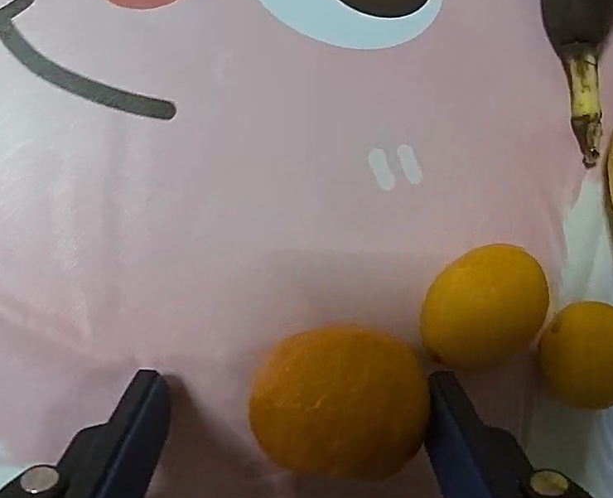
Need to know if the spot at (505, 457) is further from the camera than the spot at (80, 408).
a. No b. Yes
a.
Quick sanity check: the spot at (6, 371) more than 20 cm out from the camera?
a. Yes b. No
b.
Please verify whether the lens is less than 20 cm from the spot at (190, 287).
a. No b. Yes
b.
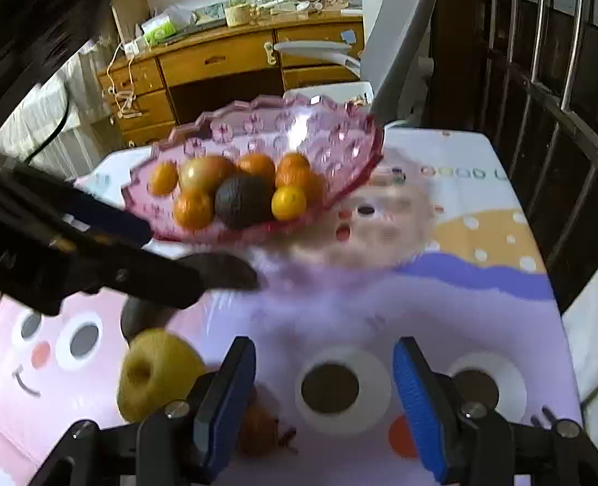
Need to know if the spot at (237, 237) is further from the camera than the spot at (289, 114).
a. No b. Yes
a.
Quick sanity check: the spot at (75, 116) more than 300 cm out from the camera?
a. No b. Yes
a.
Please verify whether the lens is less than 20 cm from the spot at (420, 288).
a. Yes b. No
b.
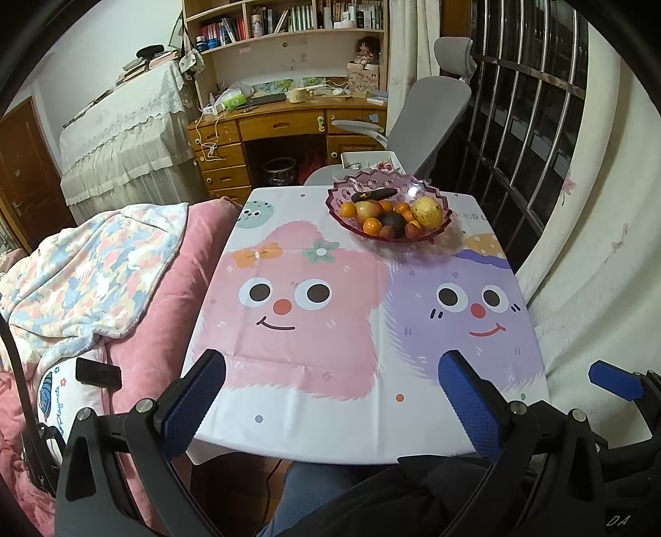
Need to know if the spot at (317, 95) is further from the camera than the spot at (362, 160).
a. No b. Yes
b.
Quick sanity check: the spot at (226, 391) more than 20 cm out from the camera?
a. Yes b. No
a.
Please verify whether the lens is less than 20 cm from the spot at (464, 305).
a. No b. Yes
a.
